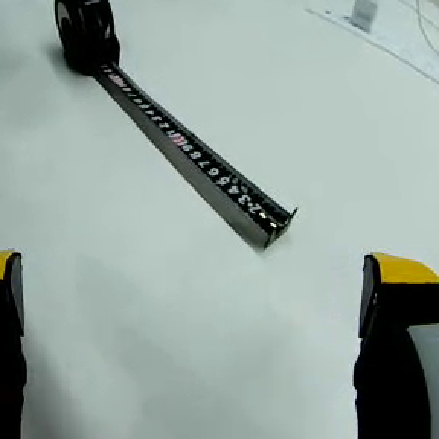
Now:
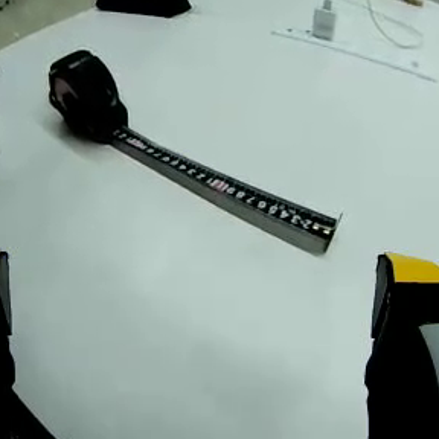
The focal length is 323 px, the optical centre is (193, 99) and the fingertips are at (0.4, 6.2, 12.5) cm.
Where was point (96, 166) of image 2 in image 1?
[73, 93]
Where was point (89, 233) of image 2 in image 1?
[37, 152]
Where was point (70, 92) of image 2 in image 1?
[67, 17]
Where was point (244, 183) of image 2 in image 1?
[204, 144]
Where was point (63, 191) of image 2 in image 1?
[35, 107]
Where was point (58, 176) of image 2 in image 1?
[36, 93]
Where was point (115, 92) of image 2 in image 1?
[109, 25]
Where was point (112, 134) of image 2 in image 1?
[98, 67]
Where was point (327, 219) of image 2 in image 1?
[280, 210]
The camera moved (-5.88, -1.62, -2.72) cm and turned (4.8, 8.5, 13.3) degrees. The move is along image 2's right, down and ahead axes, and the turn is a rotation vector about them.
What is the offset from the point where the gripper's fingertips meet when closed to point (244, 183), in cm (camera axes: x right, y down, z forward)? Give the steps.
Same point in image 1: (204, 144)
Lens distortion: small
Without the rotation = (204, 144) rotated by (-4.8, -8.5, -13.3) degrees = (170, 174)
Parallax in x = 170 - 244 = -74 px
Pixels from centre = 170 - 193 = -23 px
Depth = (focal length · move right - pixels from centre · move ahead) / parallax = (323 · (-5.88) - (-23) · (-2.72)) / (-74) = (-1899.24 - 62.56) / (-74) = -1961.8 / (-74) = 26.5 cm
Right of the camera ≈ 4.4 cm
Down from the camera ≈ 7.1 cm
Offset = (right, down, depth) - fingertips = (4.4, 7.1, 26.5) - (0.4, 6.2, 12.5) = (4.0, 0.9, 14.0) cm
Would closing now pinch that exact spot? no
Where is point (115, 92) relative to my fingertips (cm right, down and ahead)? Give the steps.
Same point in image 1: (109, 25)
Lens distortion: small
Without the rotation = (109, 25) rotated by (-4.8, -8.5, -13.3) degrees = (45, 77)
Parallax in x = 45 - 115 = -70 px
Pixels from centre = 45 - 193 = -148 px
Depth = (focal length · move right - pixels from centre · move ahead) / parallax = (323 · (-5.88) - (-148) · (-2.72)) / (-70) = (-1899.24 - 402.56) / (-70) = -2301.8 / (-70) = 32.9 cm
Right of the camera ≈ -8.1 cm
Down from the camera ≈ -0.8 cm
Offset = (right, down, depth) - fingertips = (-8.1, -0.8, 32.9) - (0.4, 6.2, 12.5) = (-8.5, -7.0, 20.4) cm
Would closing now pinch that exact spot? no
